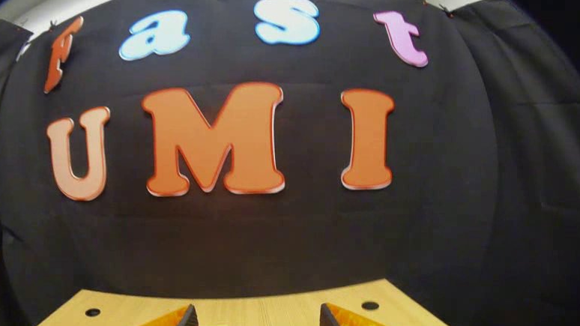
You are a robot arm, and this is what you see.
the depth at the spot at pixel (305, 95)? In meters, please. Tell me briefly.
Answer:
The estimated depth of the spot at pixel (305, 95) from the camera is 0.62 m.
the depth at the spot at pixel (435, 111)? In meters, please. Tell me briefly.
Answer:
The estimated depth of the spot at pixel (435, 111) from the camera is 0.71 m.
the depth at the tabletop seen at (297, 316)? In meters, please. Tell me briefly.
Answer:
The estimated depth of the tabletop seen at (297, 316) from the camera is 0.52 m.
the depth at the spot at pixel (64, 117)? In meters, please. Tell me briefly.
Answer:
The estimated depth of the spot at pixel (64, 117) from the camera is 0.49 m.
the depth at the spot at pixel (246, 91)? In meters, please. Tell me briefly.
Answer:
The estimated depth of the spot at pixel (246, 91) from the camera is 0.59 m.
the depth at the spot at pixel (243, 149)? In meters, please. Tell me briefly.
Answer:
The estimated depth of the spot at pixel (243, 149) from the camera is 0.59 m.
